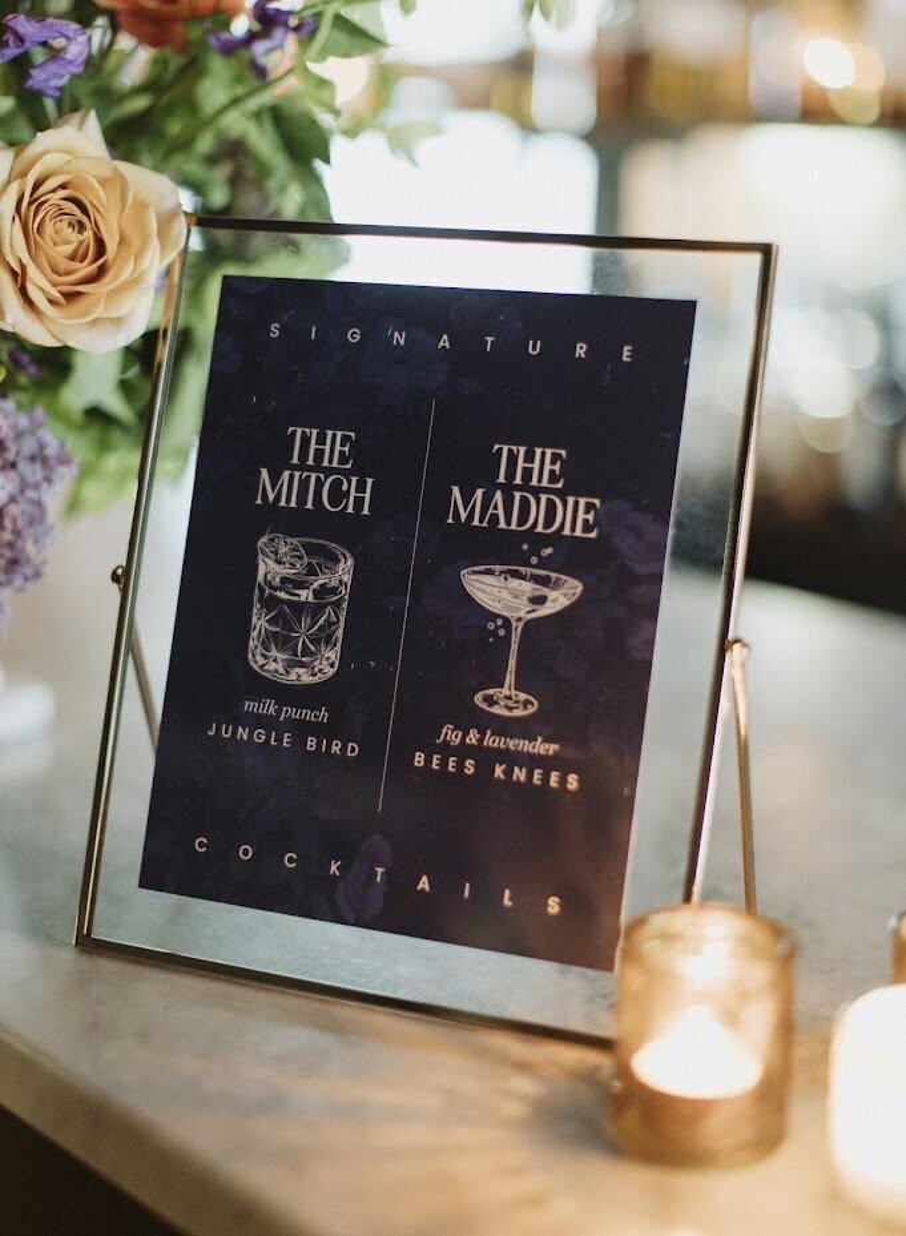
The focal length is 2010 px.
Distance from the gold votive candle holder at (703, 1035) to the framed cocktail sign at (425, 612)? Reply in plain English.

In the real scene, the framed cocktail sign at (425, 612) and the gold votive candle holder at (703, 1035) are separated by 0.166 m, point to point.

Need depth of the framed cocktail sign at (425, 612) from the camera. Reply in plain English.

The framed cocktail sign at (425, 612) sits 0.646 m from the camera.

Guess how far the point at (471, 484) is from the lens. Reply in plain English.

The image puts the point at (471, 484) at a depth of 0.645 m.

Give me the depth of the point at (559, 717). Reply in plain English.

The camera is separated from the point at (559, 717) by 0.630 m.

How do the gold votive candle holder at (703, 1035) and the point at (338, 578) compare, which is closer to the camera? Reply in plain English.

Of the point at (338, 578) and the gold votive candle holder at (703, 1035), the one nearer the lens is the gold votive candle holder at (703, 1035).

Does the point at (523, 687) sit beyond the 1.3 m mark from the camera? Return a boolean.

false

